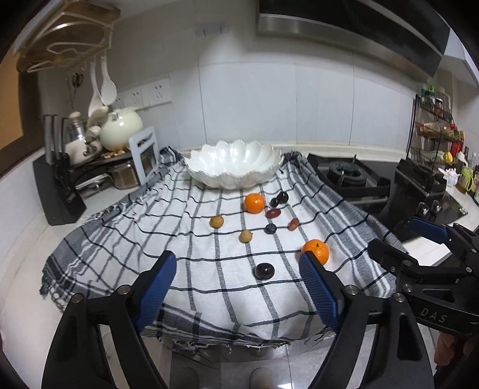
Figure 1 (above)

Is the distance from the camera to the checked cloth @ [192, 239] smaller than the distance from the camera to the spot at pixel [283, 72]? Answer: Yep
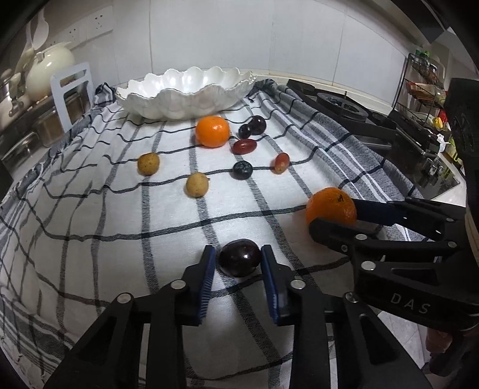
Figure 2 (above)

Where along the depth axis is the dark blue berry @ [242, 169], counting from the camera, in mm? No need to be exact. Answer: 184 millimetres
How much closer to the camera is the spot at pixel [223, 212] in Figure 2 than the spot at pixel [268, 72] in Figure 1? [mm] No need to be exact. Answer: 344 millimetres
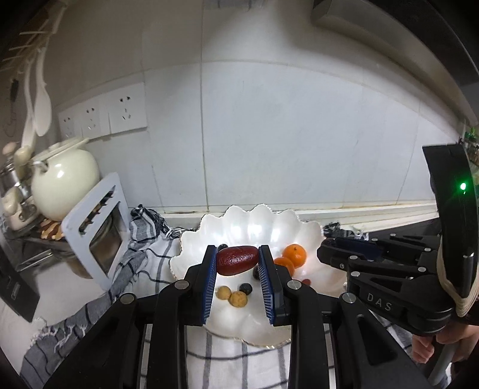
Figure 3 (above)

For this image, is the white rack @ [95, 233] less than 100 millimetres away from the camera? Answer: Nope
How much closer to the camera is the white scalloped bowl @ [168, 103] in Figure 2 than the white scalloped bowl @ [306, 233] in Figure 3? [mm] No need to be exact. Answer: 127 millimetres
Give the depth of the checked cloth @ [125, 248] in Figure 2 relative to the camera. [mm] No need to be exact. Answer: 128 millimetres
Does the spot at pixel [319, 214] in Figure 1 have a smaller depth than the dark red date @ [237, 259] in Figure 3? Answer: Nope
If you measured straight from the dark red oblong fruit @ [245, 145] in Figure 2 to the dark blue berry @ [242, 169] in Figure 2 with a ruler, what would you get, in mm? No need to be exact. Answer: 48 millimetres
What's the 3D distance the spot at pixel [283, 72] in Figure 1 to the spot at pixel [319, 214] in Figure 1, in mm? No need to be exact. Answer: 501 millimetres
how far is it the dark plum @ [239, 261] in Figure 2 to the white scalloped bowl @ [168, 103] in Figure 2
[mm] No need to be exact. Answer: 235 millimetres
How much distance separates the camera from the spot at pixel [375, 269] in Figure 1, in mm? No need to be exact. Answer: 233 millimetres
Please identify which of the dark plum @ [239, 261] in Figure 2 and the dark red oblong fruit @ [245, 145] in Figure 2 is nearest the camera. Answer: The dark plum
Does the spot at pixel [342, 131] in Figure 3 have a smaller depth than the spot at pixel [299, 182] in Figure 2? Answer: Nope
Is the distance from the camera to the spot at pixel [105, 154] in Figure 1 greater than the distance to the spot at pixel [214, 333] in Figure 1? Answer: Yep
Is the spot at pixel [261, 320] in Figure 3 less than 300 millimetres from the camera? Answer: Yep
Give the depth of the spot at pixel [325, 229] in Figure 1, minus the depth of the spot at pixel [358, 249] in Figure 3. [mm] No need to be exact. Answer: 166 millimetres
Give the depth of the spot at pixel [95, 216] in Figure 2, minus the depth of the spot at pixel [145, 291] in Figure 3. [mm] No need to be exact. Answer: -119 millimetres
